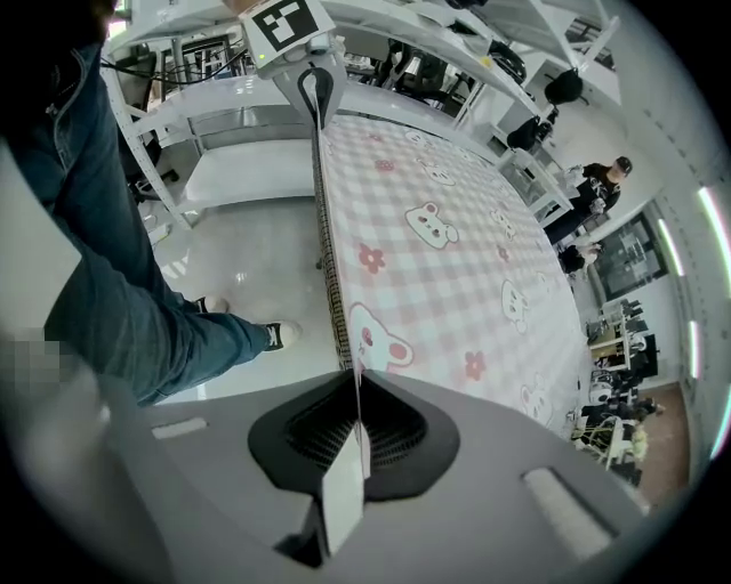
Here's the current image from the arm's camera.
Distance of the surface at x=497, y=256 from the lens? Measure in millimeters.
~255 mm

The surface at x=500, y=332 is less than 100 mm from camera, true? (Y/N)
N

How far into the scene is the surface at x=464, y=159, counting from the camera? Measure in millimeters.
~402 mm

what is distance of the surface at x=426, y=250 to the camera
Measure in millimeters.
~210 mm

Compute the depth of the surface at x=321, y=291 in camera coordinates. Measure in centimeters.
~83.8 cm

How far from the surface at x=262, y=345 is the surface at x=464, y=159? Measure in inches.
~37.1 in

